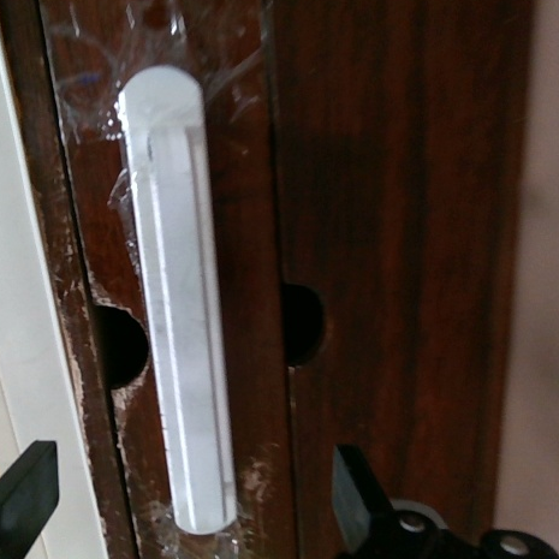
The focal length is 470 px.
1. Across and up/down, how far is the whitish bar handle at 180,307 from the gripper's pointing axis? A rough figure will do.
Left 5 mm, up 37 mm.
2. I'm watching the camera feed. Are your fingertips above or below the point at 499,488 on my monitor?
Above.
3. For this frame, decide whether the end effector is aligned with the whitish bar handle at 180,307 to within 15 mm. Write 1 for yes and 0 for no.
0
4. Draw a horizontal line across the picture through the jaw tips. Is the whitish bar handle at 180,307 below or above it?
Above.
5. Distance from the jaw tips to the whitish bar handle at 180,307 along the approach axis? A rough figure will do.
25 mm.
